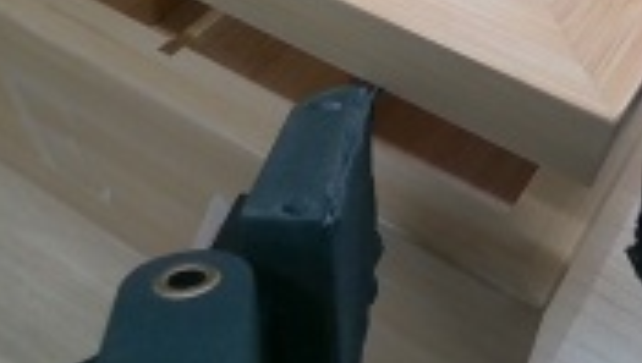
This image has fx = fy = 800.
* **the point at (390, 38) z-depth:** 3.5 in
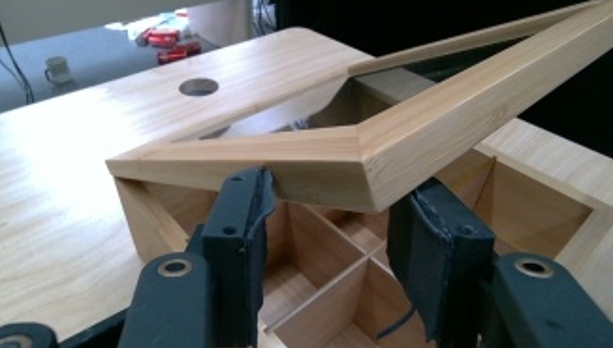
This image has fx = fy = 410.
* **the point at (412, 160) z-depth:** 3.5 in
